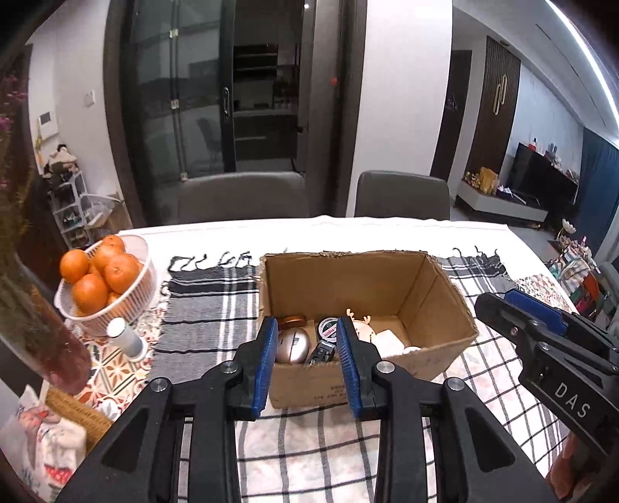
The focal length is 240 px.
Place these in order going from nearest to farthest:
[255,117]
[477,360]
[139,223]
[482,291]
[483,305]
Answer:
[483,305]
[477,360]
[482,291]
[139,223]
[255,117]

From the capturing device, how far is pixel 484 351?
13.23 inches

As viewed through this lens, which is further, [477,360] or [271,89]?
[271,89]

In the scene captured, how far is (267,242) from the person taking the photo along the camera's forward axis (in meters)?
0.56

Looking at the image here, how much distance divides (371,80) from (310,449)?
1519mm

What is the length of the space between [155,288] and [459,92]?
344.0 cm

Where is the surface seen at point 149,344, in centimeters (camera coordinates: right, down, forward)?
(-26.8, 13.8, 32.3)

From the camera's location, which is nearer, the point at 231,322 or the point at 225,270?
the point at 231,322

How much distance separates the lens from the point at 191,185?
0.58 metres

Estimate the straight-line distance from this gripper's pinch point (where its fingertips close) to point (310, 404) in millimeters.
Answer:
201

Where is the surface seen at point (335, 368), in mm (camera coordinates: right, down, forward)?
(24, 90, 190)

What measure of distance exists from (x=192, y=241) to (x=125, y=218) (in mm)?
1277

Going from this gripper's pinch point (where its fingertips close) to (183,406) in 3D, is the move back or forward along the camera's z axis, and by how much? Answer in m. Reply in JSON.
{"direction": "back", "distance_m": 0.068}

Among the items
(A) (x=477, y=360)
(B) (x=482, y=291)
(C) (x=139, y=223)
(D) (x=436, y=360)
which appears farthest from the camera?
(C) (x=139, y=223)

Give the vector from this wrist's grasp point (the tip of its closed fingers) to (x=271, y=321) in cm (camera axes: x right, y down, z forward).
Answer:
(-1.7, -0.7, -1.9)

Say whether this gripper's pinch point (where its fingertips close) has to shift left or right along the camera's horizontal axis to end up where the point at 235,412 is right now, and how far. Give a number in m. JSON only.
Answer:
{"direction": "left", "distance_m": 0.023}

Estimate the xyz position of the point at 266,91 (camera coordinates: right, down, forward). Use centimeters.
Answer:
(-58.1, -244.8, 272.5)

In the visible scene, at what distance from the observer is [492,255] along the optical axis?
0.57m

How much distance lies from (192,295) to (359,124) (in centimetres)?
126.9

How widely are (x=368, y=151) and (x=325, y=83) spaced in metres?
0.53

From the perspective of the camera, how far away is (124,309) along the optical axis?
320mm

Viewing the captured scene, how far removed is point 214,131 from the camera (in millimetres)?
1208

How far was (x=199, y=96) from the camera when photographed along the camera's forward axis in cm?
103.2

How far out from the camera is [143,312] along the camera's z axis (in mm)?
375

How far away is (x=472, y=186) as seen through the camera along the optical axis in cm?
209.5

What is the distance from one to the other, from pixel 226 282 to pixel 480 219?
2801 mm

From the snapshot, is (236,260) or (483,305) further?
(236,260)
